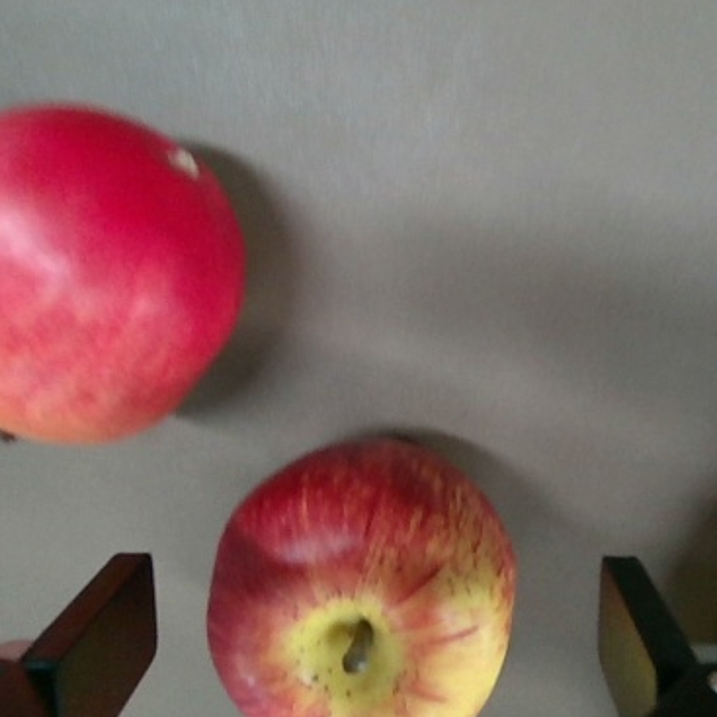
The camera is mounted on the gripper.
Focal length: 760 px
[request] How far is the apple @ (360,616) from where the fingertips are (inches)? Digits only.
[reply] 0.2
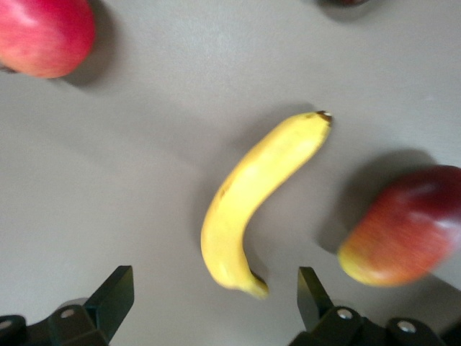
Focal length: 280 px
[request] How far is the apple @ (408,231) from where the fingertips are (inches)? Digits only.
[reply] 5.7
